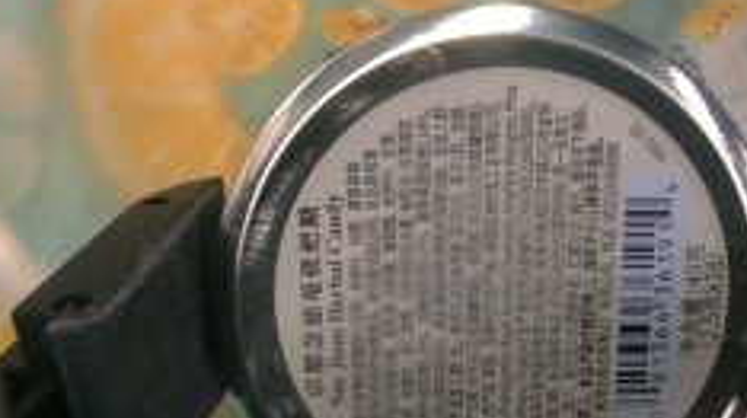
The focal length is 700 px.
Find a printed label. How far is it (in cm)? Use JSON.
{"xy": [499, 327], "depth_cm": 7.6}
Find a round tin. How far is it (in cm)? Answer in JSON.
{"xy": [496, 237], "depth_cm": 7.4}
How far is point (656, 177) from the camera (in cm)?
7.4
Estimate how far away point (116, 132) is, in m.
0.226
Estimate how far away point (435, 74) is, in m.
0.072
